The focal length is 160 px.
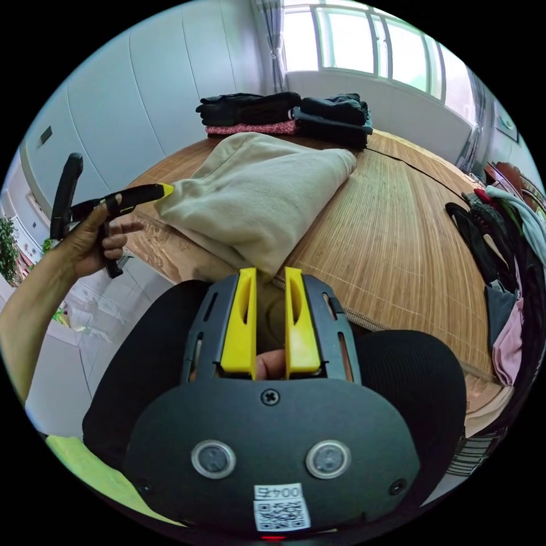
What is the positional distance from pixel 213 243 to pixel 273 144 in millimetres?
268

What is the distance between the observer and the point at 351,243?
214mm

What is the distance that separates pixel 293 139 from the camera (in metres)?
0.485

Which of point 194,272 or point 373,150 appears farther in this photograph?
point 373,150

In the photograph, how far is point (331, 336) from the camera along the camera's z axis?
7.0 centimetres

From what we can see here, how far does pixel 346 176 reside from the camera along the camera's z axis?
0.257 m

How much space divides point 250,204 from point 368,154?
0.573m

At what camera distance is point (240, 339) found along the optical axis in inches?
2.74

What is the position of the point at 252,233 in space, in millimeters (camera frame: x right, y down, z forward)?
(-22, -46, 156)

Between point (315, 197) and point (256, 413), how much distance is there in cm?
22.3

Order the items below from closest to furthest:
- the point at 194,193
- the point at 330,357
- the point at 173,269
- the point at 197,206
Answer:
the point at 330,357 → the point at 197,206 → the point at 194,193 → the point at 173,269

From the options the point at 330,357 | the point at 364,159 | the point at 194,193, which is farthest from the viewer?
the point at 364,159

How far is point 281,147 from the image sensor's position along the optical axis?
0.268m

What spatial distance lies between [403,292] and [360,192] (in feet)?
0.758

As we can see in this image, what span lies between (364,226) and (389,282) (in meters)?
0.105

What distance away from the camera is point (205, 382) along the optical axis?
4.7cm

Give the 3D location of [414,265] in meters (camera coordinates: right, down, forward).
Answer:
(0.216, -0.019, 0.188)

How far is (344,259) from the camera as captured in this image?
0.202 meters

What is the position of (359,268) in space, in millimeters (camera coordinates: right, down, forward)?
(113, -13, 193)

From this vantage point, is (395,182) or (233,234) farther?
(395,182)

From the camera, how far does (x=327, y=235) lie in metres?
0.225

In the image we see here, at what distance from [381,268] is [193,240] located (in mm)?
285

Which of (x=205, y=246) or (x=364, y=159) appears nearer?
(x=205, y=246)
